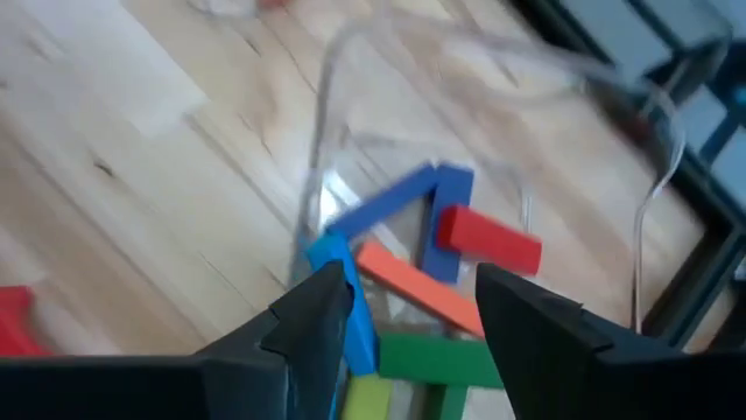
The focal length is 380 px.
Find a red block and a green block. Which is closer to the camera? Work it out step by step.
Red block: at (474, 235), depth ≈ 22.9 cm
Green block: at (426, 359), depth ≈ 20.4 cm
Compare the depths: 20.4 < 22.9
Closer to the camera: green block
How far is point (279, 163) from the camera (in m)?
0.243
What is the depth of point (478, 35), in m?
0.289
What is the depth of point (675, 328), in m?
0.265
